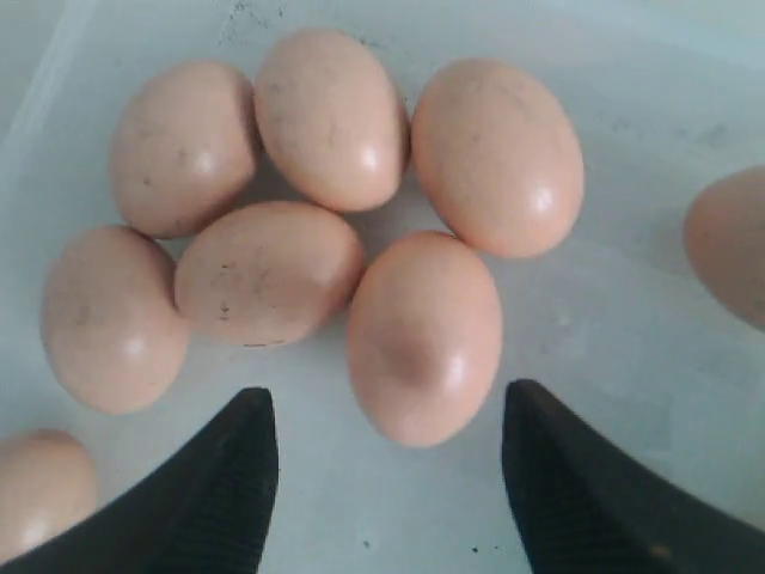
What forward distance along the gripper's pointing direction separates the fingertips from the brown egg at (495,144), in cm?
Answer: Approximately 4.6 centimeters.
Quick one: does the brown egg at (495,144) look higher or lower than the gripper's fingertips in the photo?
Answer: Higher.
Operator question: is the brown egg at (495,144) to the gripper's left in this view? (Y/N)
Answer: N
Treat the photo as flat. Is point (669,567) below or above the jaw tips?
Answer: Below.
